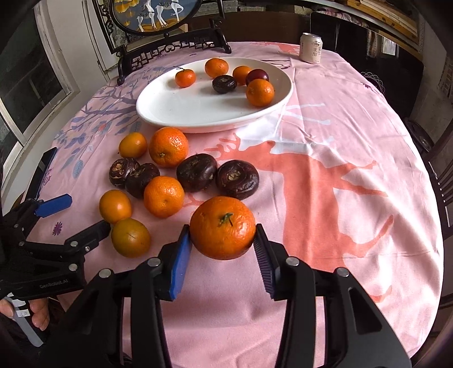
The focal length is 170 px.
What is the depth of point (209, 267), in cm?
13.3
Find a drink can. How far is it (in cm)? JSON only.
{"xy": [311, 47], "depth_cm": 31.4}
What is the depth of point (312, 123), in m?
0.209
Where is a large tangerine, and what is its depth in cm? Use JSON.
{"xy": [221, 228], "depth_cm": 9.9}
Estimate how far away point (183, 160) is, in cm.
18.8
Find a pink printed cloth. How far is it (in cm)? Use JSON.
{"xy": [339, 141], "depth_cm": 18.7}
